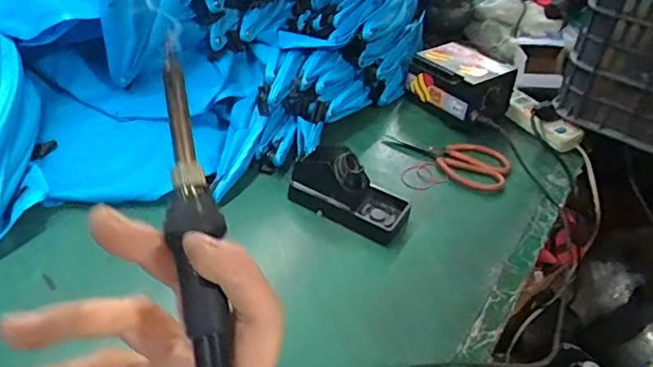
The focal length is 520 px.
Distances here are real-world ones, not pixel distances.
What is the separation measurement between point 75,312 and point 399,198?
515 millimetres

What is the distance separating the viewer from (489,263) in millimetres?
622

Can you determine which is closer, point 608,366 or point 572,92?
point 572,92

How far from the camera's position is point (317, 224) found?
657mm

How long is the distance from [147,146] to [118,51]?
13.0cm

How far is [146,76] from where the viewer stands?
28.70 inches

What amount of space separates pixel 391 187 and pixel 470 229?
12.3 cm

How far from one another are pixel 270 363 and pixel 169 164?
52.9 cm

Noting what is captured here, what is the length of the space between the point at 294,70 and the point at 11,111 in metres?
0.36

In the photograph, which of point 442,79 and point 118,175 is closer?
point 118,175

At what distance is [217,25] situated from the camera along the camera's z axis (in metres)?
0.72

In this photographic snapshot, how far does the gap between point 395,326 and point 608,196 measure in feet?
1.74

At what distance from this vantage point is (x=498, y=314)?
1.872ft

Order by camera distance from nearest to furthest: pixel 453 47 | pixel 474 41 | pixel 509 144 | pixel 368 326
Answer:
pixel 368 326, pixel 509 144, pixel 453 47, pixel 474 41

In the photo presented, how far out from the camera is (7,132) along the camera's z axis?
592 mm

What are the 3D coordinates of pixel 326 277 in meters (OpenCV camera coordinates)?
(0.000, 0.106, 0.581)

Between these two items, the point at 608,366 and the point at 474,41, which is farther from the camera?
the point at 474,41

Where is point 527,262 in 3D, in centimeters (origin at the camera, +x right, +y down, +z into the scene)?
(24.6, 9.6, 63.1)

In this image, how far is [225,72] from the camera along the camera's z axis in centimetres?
72.1

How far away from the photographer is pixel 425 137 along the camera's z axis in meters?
0.85

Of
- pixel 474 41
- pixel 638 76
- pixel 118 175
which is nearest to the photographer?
pixel 638 76

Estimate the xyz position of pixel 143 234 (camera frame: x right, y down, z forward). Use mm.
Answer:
(-69, 19, 195)

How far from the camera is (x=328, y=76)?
76.1cm
